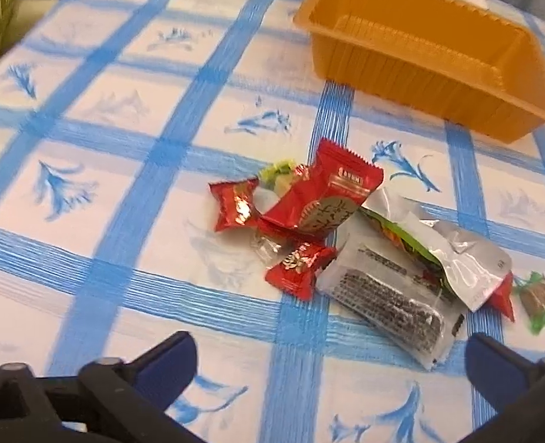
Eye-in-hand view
How far are the point at <296, 100> and the point at <159, 13> from each other? Answer in centimeters. Tell me briefly. The segment joining the point at <296, 100> and the point at <159, 13> has a length of 21cm.
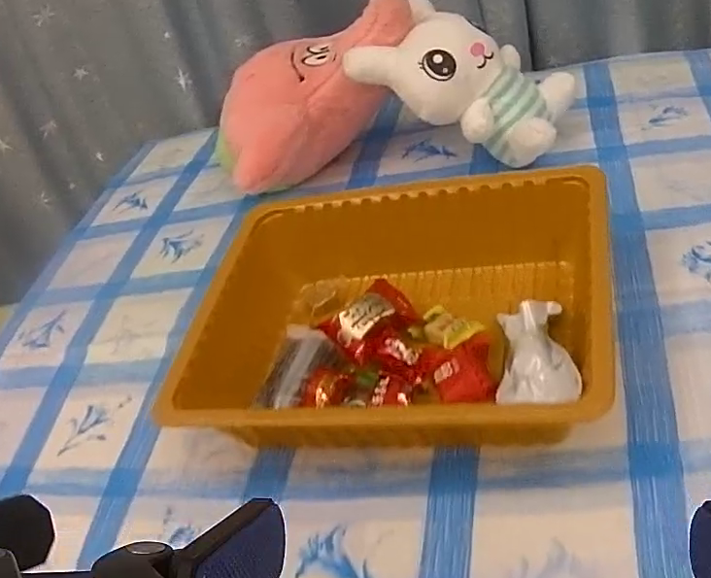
How far are the point at <447, 2> and the point at <71, 483> from each other? Answer in centimeters. Tell me briefly. The segment joining the point at <447, 2> and the point at <71, 483> has a length of 61cm.
